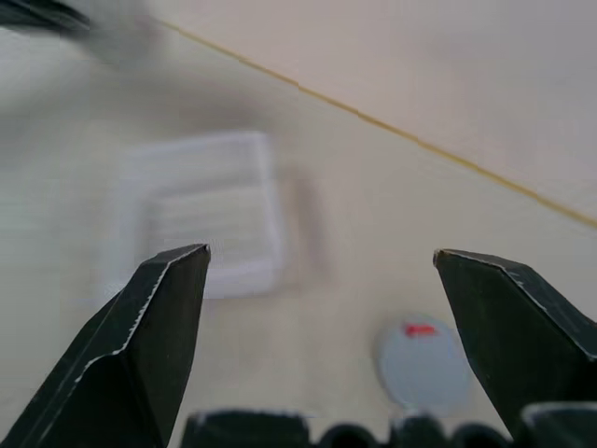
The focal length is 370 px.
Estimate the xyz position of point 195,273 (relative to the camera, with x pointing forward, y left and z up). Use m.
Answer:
(0.092, 0.025, -0.012)

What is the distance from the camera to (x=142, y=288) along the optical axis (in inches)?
2.70

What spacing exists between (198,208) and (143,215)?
4.0cm

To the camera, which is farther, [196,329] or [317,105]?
[317,105]

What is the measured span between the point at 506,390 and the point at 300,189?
216 millimetres

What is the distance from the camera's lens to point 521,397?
70mm

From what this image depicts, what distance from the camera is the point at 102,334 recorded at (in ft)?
0.199

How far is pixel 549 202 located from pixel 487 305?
24.6 cm

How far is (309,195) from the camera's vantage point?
0.275 metres

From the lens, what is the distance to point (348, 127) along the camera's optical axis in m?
0.317

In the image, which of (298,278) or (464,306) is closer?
(464,306)

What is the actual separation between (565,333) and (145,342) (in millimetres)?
70

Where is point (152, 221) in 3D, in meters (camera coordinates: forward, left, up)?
(0.266, 0.103, 0.001)

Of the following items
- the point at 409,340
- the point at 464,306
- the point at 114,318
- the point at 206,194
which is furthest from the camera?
the point at 206,194

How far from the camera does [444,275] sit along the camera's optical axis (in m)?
0.100

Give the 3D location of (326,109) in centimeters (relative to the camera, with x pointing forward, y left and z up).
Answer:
(32.9, -2.7, 10.1)

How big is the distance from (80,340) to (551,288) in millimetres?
84

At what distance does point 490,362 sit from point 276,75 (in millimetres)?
331

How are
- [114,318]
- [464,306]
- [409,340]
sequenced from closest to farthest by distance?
1. [114,318]
2. [464,306]
3. [409,340]

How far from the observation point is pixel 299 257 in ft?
0.808

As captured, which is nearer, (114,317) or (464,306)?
(114,317)

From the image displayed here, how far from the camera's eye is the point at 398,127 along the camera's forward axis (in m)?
0.317

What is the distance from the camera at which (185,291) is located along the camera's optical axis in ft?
0.271
